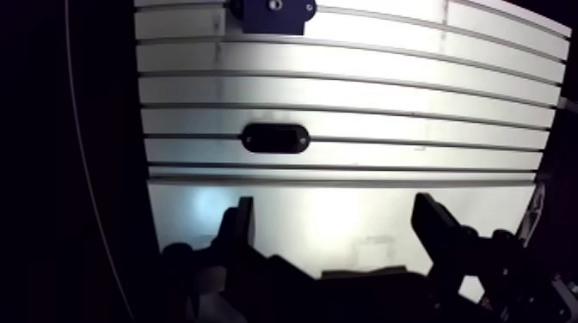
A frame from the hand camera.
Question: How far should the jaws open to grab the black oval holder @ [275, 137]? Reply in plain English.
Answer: My estimate is 4.6 cm.

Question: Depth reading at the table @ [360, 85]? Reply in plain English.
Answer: 47.8 cm from the camera.

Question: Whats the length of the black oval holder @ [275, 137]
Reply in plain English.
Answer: 11.0 cm.

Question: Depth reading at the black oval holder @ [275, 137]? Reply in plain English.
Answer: It's about 49.7 cm away.

